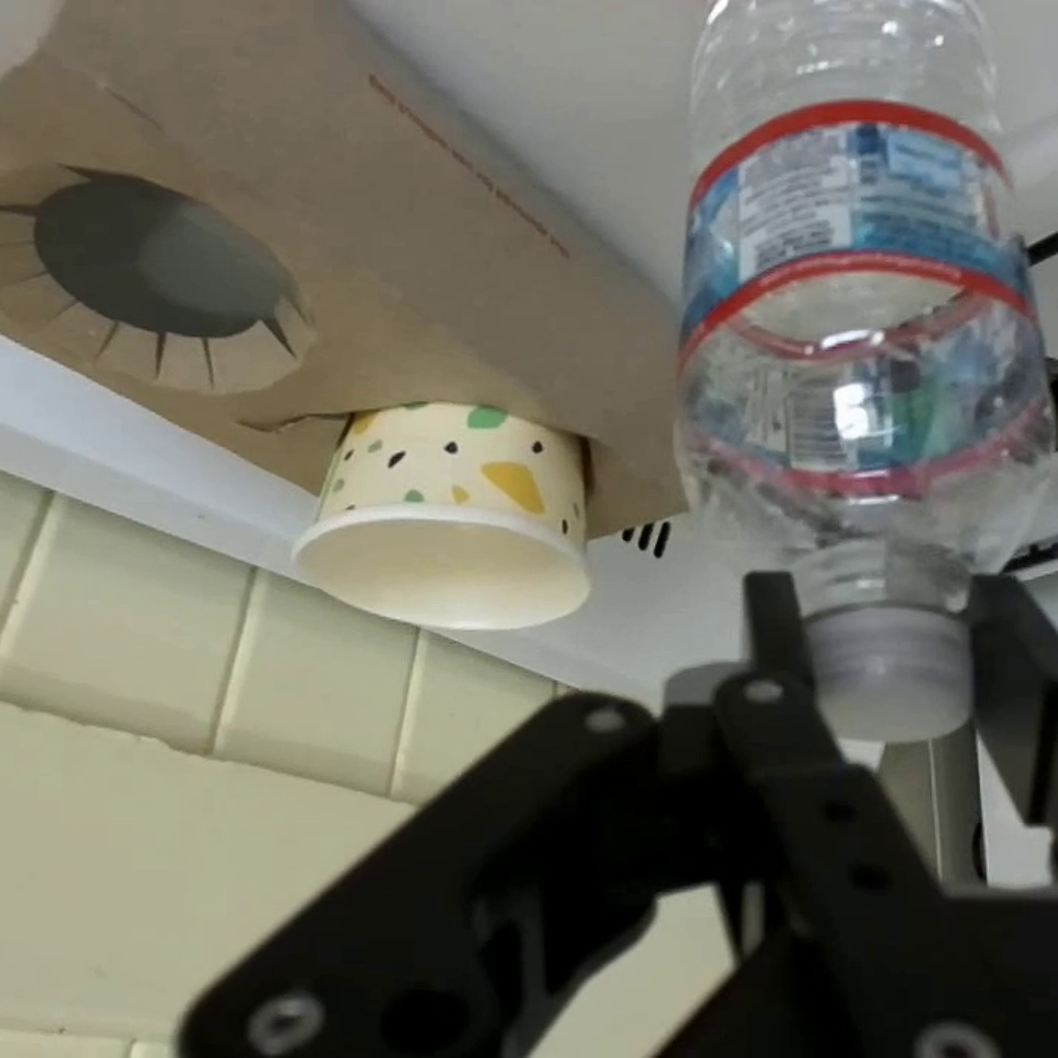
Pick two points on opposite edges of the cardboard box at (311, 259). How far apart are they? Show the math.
Real span ~ 12.8 cm
Edge pixels: (217, 445), (411, 64)
Span in pixels = sqrt((411 - 217)**2 + (445 - 64)**2) = 428 px
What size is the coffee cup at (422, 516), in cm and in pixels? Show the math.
Real span ~ 7.8 cm
Edge pixels: (315, 516), (587, 516)
Span in pixels = 587 - 315 = 272 px
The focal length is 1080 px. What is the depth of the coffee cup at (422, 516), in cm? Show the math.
Depth = focal length * real span / span in pixels = 1080 * 7.8 / 272 = 31.0 cm
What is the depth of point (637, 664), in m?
0.54
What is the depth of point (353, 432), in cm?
32.5
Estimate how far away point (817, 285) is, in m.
0.18
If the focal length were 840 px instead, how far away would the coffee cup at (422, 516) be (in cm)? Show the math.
Depth = focal length * real span / span in pixels = 840 * 7.8 / 272 = 24.1 cm
